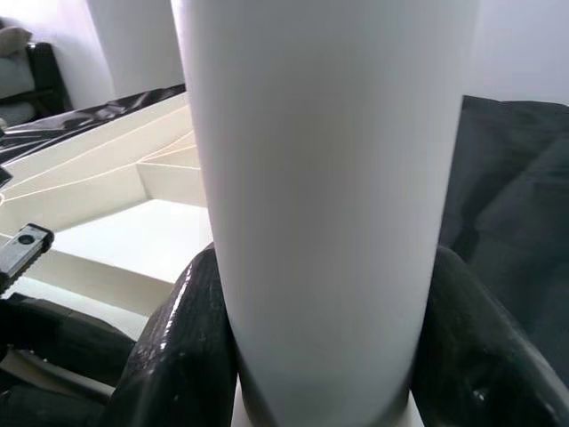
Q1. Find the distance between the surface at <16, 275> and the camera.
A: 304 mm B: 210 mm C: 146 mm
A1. C

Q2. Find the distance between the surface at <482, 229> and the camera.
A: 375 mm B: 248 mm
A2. B

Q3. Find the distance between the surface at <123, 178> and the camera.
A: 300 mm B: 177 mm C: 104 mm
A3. A

